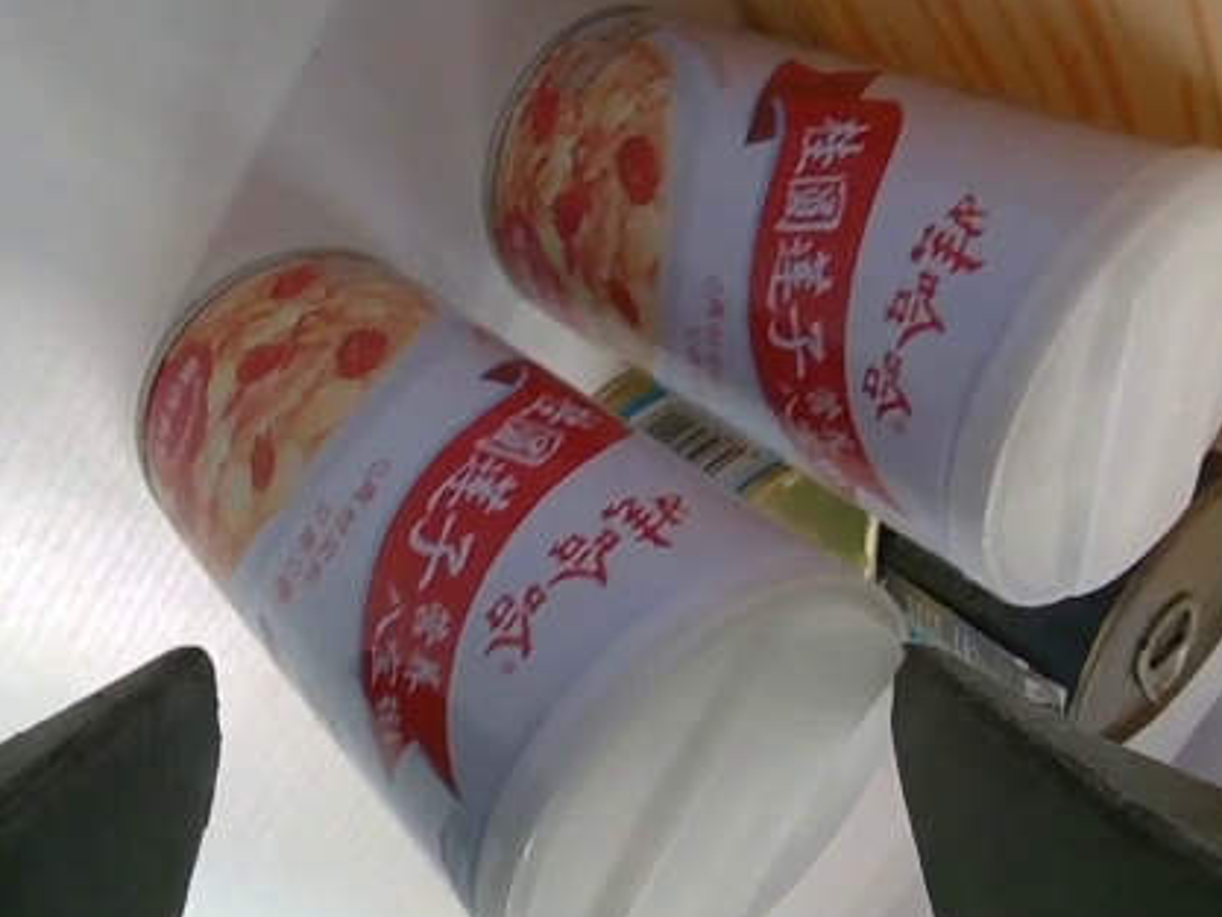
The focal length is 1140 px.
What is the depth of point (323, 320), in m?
0.18
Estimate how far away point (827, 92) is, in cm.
17.2
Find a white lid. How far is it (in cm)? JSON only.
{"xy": [687, 783], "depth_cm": 13.0}
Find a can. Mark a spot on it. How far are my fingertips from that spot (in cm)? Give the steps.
Where the fingertips would meet: pixel (551, 677), depth ≈ 14.9 cm
Can: pixel (523, 613), depth ≈ 13.0 cm
Ahead = object depth - fingertip depth = 13.0 - 14.9 = -1.9 cm
Right of the fingertips ≈ -0.3 cm
Down from the fingertips ≈ -1.0 cm
Distance = √(ahead² + right² + down²) = √((-1.9)² + (-0.3)² + (-1.0)²) = 2.2 cm
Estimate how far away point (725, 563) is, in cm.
12.8
